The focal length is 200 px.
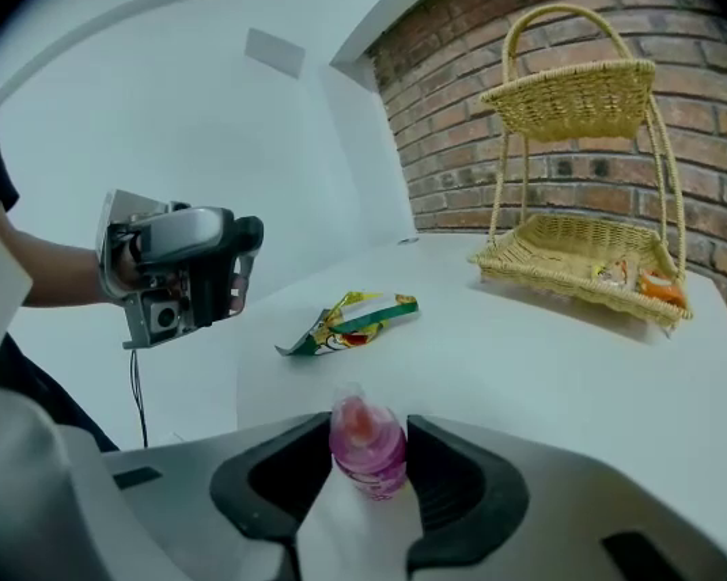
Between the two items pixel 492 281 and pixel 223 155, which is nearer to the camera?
pixel 492 281

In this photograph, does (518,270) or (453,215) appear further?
(453,215)

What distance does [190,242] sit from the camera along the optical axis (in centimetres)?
10.9

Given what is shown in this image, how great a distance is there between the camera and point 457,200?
1.860 feet

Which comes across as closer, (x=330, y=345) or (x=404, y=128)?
(x=330, y=345)

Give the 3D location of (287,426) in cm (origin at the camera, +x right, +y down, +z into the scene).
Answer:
(-3.7, 6.4, 8.3)

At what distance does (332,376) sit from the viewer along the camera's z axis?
193mm

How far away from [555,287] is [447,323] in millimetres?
115

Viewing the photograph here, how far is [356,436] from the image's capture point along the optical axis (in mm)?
79

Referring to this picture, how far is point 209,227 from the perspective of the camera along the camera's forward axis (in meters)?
0.11

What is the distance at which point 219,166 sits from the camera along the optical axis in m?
0.50

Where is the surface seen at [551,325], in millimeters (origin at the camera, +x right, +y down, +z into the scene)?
(184, 29, 156)

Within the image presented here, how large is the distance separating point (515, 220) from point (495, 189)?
0.314 ft

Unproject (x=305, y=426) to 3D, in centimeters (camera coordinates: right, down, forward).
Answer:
(-2.9, 6.5, 8.5)

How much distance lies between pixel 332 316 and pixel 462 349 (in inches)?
5.05

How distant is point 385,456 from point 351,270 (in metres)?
0.46

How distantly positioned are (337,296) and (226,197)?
0.47 meters

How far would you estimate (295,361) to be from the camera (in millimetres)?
233

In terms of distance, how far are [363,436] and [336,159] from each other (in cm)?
71.6

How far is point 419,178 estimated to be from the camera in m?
0.65

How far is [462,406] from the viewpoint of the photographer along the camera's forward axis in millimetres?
123

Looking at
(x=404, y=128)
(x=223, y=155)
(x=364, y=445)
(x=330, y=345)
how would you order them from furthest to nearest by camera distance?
(x=404, y=128), (x=223, y=155), (x=330, y=345), (x=364, y=445)

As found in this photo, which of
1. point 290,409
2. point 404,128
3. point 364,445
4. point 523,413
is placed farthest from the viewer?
point 404,128
